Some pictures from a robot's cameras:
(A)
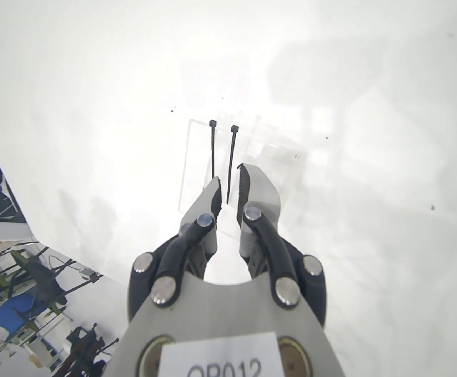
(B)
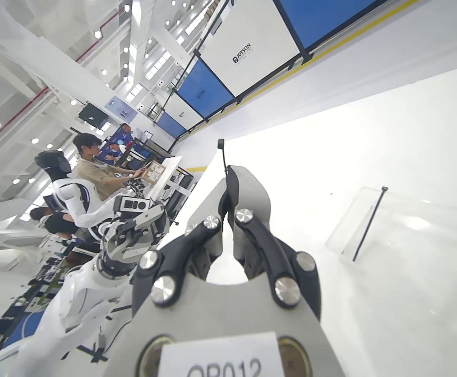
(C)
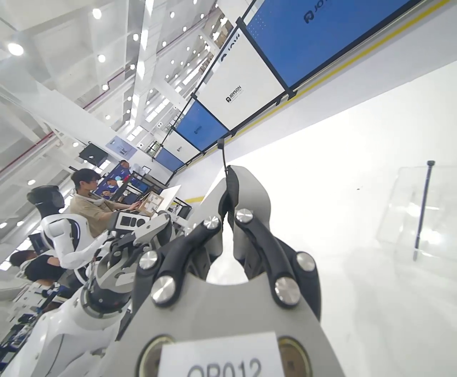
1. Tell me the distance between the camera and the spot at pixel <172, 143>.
437 centimeters
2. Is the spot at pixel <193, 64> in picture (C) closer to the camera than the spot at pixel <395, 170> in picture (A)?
Nope
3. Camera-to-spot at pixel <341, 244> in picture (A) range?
16 centimeters
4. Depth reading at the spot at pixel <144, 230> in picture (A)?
27 centimeters
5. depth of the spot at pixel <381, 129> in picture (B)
27 centimeters
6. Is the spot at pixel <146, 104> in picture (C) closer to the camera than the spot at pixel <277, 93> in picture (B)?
Nope
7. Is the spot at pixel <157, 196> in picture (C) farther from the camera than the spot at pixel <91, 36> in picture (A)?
Yep
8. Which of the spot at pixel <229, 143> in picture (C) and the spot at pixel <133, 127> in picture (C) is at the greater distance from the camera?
The spot at pixel <133, 127> in picture (C)
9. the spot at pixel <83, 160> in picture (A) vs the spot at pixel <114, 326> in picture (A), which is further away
The spot at pixel <114, 326> in picture (A)
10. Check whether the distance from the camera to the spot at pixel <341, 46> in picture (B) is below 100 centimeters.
Nope
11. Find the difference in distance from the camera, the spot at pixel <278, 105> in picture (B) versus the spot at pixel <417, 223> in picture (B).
167 centimeters
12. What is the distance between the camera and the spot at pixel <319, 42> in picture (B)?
182 centimeters
